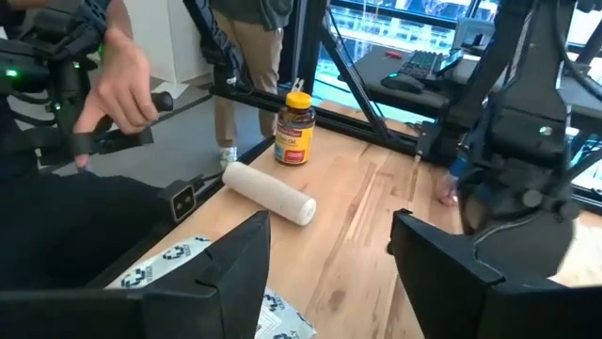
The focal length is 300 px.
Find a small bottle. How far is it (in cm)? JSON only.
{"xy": [297, 114], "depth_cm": 57.0}
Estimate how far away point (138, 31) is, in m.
2.903
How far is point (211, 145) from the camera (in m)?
2.223
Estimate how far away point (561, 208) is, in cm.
21.4
